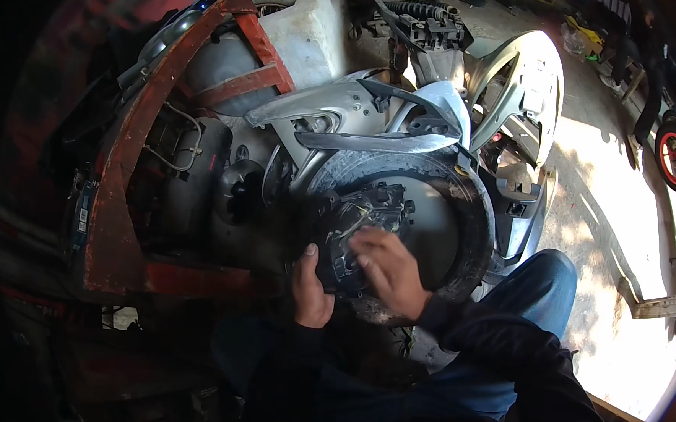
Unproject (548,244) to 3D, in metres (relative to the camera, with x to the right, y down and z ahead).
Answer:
(0.774, 0.122, 0.603)

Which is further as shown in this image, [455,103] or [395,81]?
[395,81]

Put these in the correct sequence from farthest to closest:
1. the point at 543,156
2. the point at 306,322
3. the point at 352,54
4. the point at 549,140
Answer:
the point at 352,54
the point at 543,156
the point at 549,140
the point at 306,322

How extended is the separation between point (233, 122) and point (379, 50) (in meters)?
0.838

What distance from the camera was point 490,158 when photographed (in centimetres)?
73.5

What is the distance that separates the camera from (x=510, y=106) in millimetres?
495

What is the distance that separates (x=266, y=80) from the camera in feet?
2.496

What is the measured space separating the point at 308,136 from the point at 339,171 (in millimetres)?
133

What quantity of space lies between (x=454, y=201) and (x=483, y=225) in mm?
141

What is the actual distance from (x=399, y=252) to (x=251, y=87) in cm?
83.5

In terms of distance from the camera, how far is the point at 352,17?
0.996m

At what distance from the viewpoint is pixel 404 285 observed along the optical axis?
0.968 feet

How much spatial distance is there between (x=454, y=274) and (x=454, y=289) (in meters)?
0.057

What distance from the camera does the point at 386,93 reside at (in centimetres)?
67.8

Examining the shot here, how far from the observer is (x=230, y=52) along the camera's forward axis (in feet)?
2.264

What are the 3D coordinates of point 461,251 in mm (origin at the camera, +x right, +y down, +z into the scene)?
(329, 108, 565)

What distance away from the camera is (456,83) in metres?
0.584

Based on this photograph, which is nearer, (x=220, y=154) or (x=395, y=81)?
(x=220, y=154)

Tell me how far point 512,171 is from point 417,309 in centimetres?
76.1

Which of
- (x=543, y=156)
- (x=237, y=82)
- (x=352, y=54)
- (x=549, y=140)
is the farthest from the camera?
(x=352, y=54)

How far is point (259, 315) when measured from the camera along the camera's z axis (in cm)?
59.1

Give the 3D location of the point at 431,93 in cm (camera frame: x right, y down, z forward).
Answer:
(27.6, -35.7, 60.3)

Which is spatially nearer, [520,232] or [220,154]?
[520,232]
